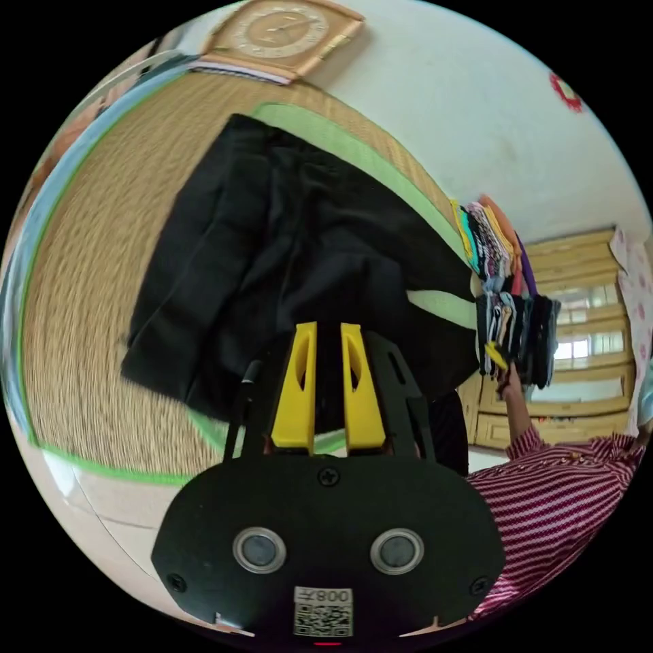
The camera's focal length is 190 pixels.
The point at (x=172, y=395) is how far from the point at (x=233, y=340) in inches? Number only.

2.8

The point at (x=464, y=270) is how far from the point at (x=446, y=445) in inches? Number only.

25.4

The point at (x=232, y=378) is how far from the point at (x=188, y=221) in inches? Number only.

6.0

Of the point at (x=464, y=270) and the point at (x=172, y=395), is the latter farther from the camera? Reply YES or NO.

NO

The point at (x=271, y=302) — depth in inches? Number only.

7.0

Give the depth of the point at (x=233, y=340) relative to the camera. Use inches. Number only.

5.8

